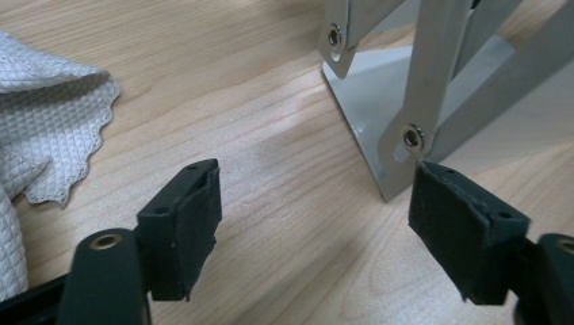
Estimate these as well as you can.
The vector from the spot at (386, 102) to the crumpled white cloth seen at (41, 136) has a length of 16 centimetres.
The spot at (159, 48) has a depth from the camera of 15 centimetres.
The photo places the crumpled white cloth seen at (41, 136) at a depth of 12 centimetres.
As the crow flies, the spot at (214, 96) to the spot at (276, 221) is 7 centimetres.
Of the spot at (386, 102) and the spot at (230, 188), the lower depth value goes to the spot at (230, 188).
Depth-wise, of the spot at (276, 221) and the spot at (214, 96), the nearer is the spot at (276, 221).
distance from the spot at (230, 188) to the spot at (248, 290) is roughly 4 centimetres
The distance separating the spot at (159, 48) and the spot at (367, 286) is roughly 15 centimetres.
